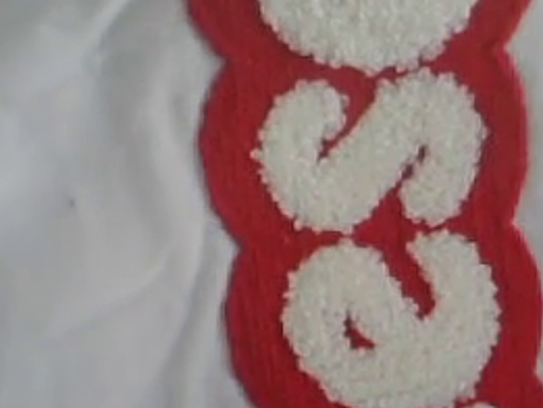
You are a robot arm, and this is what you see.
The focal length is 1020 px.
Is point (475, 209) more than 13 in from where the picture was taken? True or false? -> False
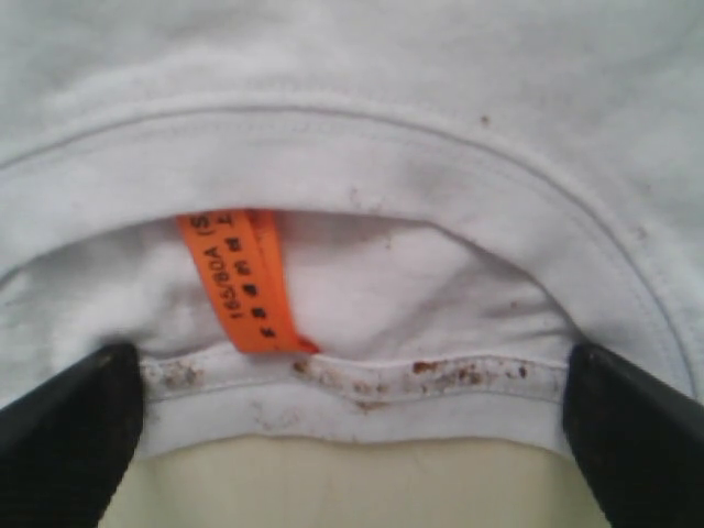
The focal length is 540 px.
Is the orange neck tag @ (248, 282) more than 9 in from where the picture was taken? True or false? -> False
